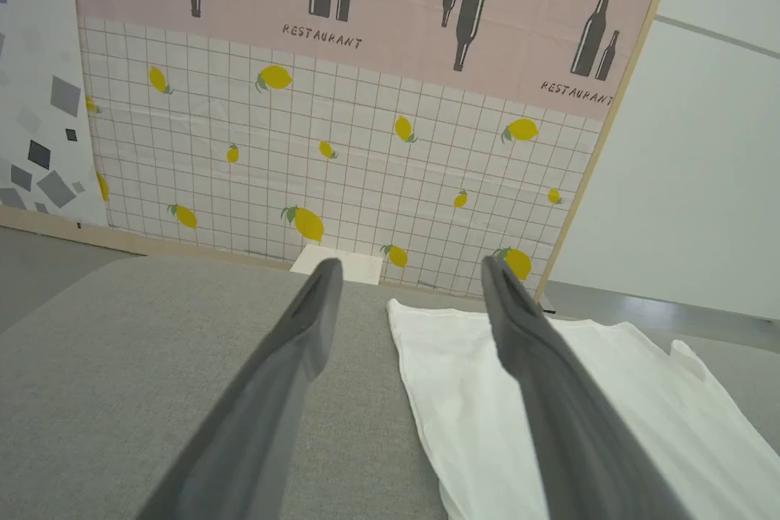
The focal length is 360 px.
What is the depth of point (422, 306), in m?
0.48
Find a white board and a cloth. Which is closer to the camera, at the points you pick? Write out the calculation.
White board: pixel (720, 224), depth: about 112.5 cm
Cloth: pixel (733, 482), depth: about 30.0 cm
Depths: 30.0 < 112.5
Closer to the camera: cloth
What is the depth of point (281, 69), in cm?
82.9
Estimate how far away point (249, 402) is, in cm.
6.9
